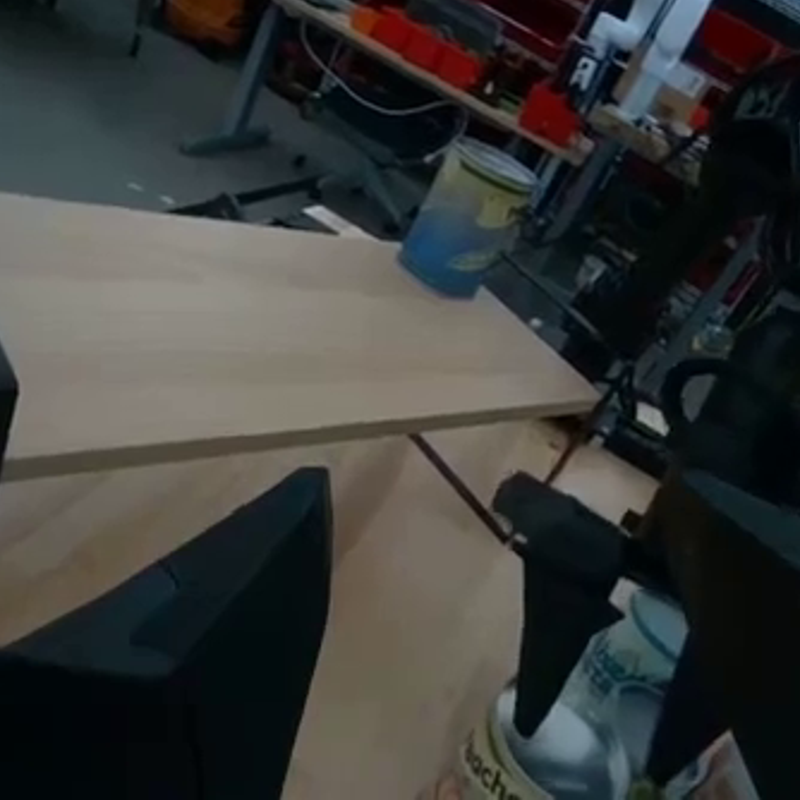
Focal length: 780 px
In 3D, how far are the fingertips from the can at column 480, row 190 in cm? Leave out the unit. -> 44
